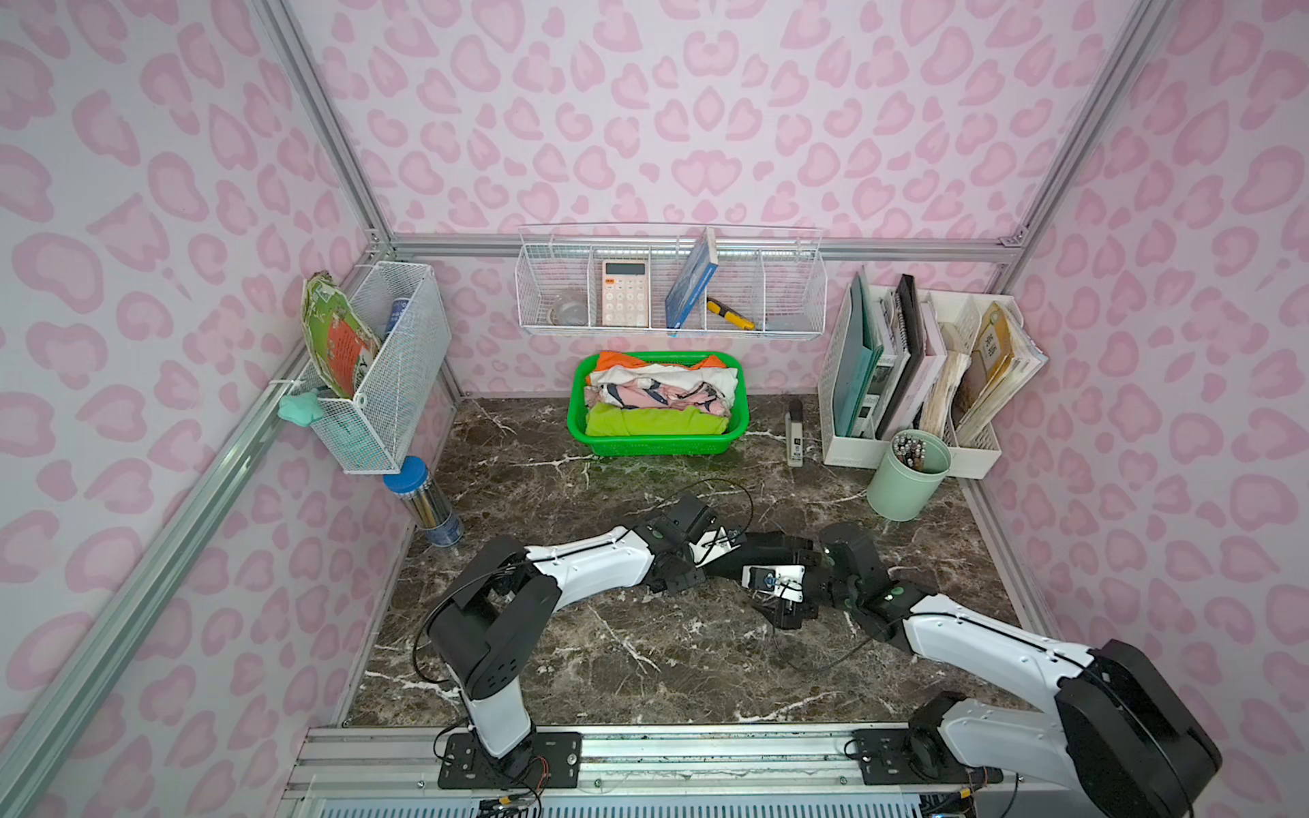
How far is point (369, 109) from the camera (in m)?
0.804
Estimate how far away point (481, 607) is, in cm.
50.0
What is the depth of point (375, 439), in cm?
75.4
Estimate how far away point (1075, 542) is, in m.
0.883
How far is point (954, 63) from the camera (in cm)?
77.1
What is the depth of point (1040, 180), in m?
0.893
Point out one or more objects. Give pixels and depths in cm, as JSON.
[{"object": "mint green pencil cup", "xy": [898, 491], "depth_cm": 95.1}, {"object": "white book organizer box", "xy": [896, 360], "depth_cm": 93.9}, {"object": "blue book on shelf", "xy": [685, 297], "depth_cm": 91.8}, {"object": "folded clothes in basket", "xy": [627, 395], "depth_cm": 107.2}, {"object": "bundle of pencils in cup", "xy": [910, 450], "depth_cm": 90.3}, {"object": "teal folder", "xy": [860, 359], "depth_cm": 88.6}]
